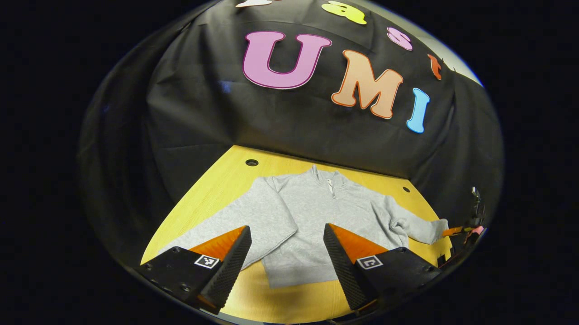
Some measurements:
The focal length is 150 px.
Measure the spot at pixel (x=324, y=141) to the yellow tabletop located at (x=212, y=185), straight line. No need to be exact. Answer: ~0.47 m
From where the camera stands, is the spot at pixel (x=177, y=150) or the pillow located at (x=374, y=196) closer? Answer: This photo doesn't show any pillow.
What's the spatial distance between the spot at pixel (x=271, y=114) and the spot at pixel (x=309, y=183)? No need to be exact. Answer: ~0.33 m
Camera-to-spot at pixel (x=338, y=264) range? No need to be exact. Answer: ~0.08 m
